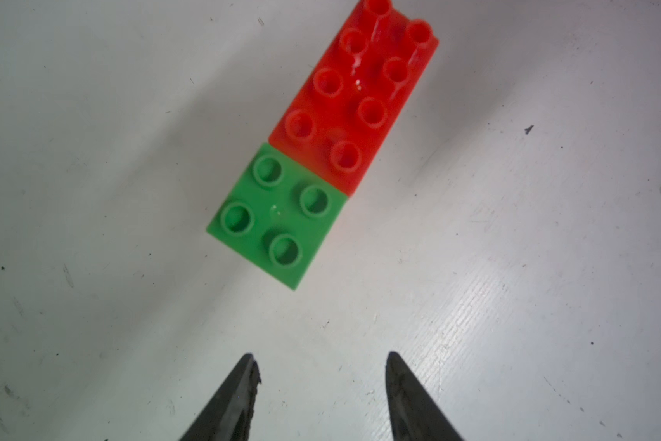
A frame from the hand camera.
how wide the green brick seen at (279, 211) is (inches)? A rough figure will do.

1 in

